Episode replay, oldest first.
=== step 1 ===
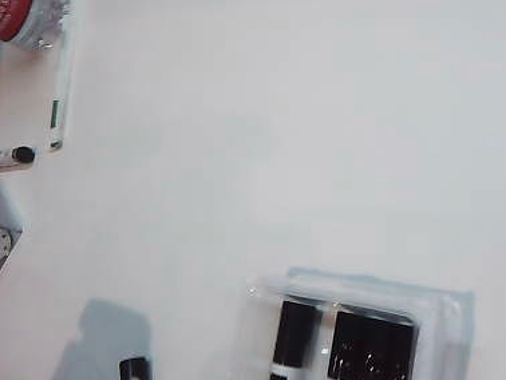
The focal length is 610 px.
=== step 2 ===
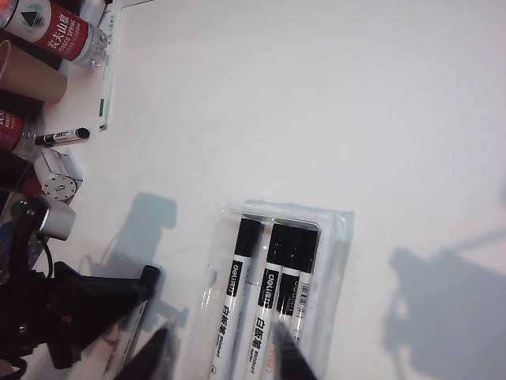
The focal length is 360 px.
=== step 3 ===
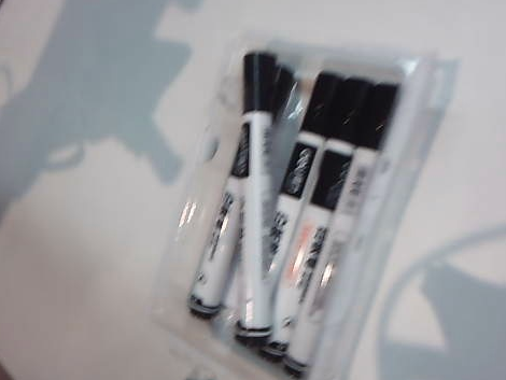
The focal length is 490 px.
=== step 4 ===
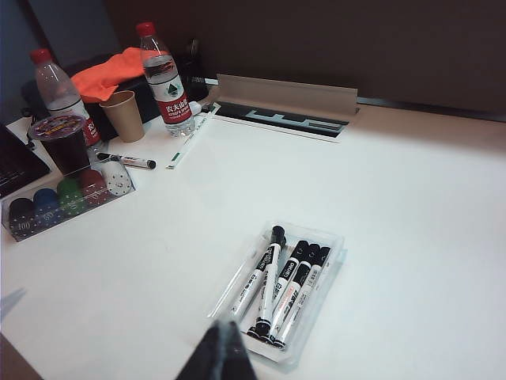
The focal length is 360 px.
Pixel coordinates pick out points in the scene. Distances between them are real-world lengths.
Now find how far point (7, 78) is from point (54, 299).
~165.4 cm
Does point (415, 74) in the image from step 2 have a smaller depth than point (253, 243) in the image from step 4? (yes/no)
yes
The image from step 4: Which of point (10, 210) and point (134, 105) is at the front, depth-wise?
point (10, 210)
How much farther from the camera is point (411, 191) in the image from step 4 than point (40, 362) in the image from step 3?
17.9 cm
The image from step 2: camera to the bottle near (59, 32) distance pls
~49.1 cm
